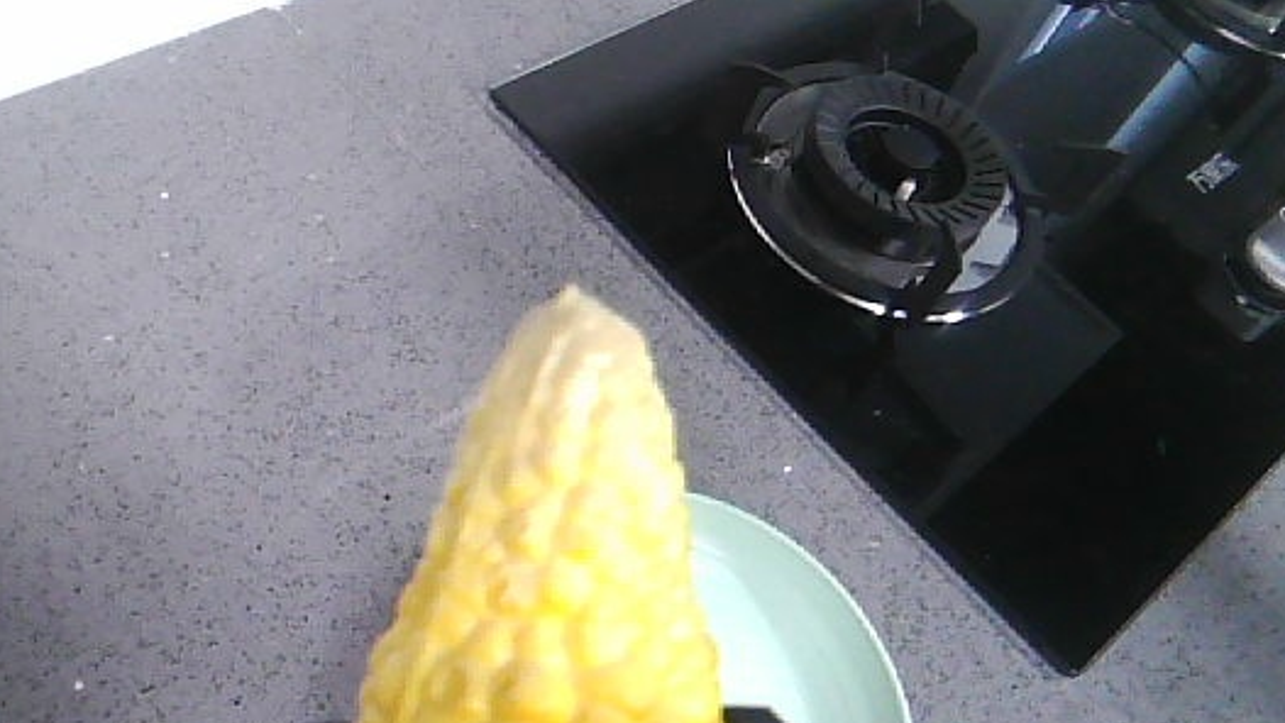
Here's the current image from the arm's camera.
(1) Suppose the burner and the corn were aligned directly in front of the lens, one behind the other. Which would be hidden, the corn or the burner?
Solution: the burner
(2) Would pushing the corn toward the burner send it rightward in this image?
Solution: yes
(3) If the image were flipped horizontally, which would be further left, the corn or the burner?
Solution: the burner
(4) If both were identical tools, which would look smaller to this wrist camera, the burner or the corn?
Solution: the burner
